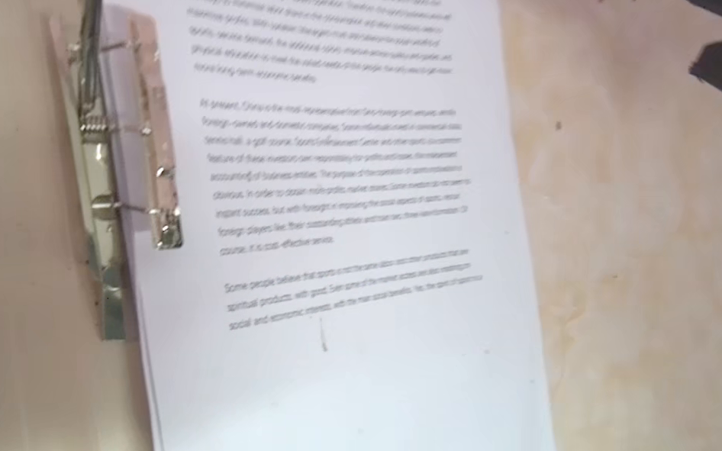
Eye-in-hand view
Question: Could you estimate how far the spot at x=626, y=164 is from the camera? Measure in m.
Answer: Close to 0.388 meters.

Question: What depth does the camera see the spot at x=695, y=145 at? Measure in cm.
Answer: 45.5 centimeters, roughly.

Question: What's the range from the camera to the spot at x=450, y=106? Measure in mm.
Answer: Close to 278 millimeters.

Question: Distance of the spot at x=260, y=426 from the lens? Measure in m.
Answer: Approximately 0.186 meters.

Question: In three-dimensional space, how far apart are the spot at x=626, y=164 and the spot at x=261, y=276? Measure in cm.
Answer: About 28.4 centimeters.

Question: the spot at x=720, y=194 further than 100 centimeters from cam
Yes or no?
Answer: no

